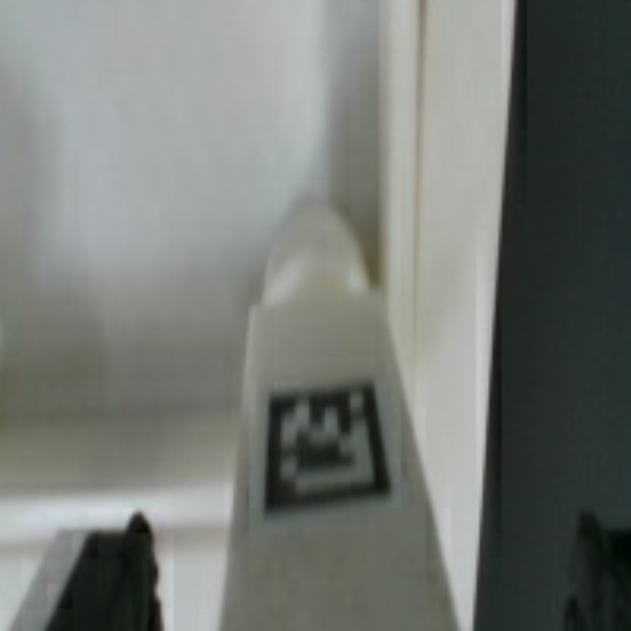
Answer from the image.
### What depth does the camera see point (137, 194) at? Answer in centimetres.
15.4 cm from the camera.

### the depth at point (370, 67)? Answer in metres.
0.147 m from the camera.

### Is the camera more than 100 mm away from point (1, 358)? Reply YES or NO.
YES

